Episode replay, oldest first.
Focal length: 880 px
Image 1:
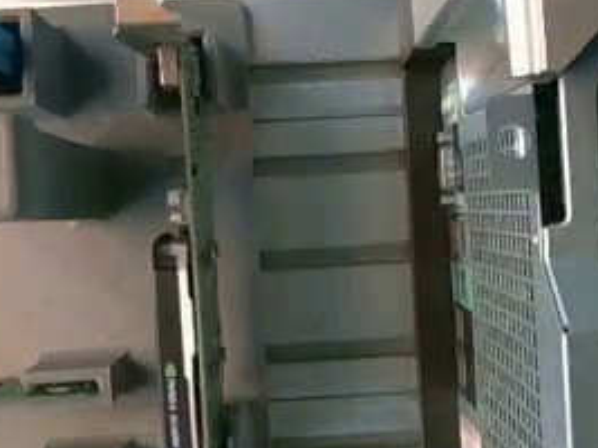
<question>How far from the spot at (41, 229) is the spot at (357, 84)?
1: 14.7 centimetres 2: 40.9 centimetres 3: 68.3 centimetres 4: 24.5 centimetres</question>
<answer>1</answer>
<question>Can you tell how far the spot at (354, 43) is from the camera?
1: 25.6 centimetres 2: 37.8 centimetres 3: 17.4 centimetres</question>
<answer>2</answer>
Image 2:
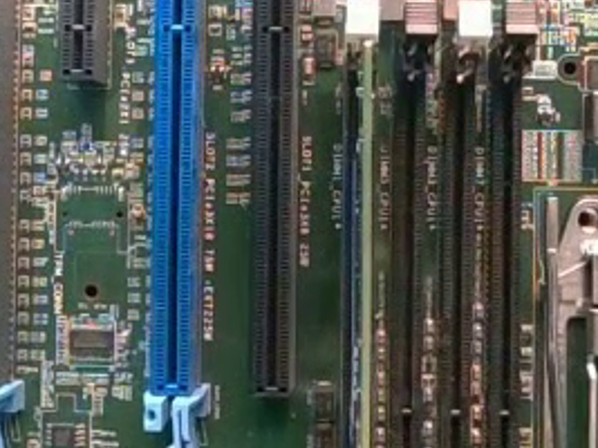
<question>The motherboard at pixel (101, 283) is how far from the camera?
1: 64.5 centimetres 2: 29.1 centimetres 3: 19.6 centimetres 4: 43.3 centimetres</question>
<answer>3</answer>
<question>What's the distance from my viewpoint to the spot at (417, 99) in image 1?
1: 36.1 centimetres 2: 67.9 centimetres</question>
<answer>1</answer>
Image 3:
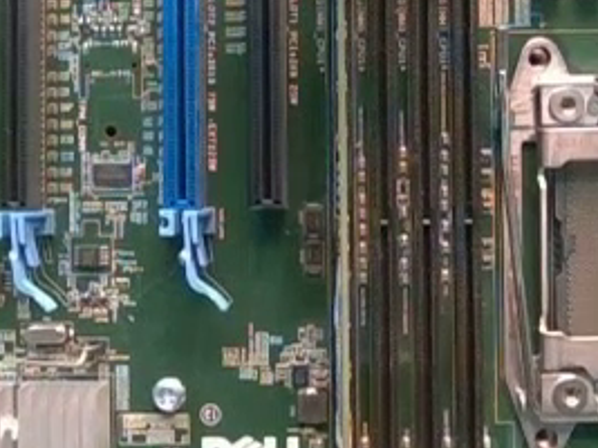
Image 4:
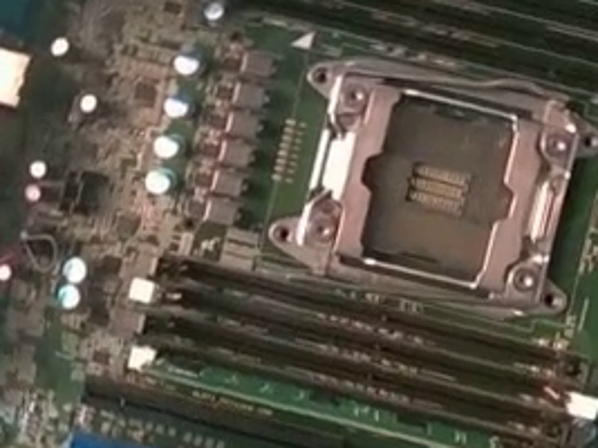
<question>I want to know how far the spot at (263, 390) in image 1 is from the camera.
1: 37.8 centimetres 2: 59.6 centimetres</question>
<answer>1</answer>
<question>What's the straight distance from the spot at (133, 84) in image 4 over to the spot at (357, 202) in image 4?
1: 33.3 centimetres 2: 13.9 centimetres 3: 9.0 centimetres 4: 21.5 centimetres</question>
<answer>3</answer>
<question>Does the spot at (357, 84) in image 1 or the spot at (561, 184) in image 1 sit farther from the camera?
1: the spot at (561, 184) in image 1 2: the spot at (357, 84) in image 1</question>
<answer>2</answer>
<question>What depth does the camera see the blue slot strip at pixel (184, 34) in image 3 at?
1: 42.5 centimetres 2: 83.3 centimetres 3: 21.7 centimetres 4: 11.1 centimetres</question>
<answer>3</answer>
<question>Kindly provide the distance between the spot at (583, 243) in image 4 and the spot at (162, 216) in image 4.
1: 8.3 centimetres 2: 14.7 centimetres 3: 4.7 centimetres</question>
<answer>2</answer>
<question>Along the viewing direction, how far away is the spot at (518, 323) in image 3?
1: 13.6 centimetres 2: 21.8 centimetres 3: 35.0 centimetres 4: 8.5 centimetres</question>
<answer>2</answer>
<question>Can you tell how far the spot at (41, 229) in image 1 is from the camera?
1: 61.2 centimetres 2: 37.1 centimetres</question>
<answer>2</answer>
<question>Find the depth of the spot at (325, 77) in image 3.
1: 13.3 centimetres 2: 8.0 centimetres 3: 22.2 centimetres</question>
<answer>3</answer>
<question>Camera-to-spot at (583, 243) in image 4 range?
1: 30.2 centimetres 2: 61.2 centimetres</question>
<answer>1</answer>
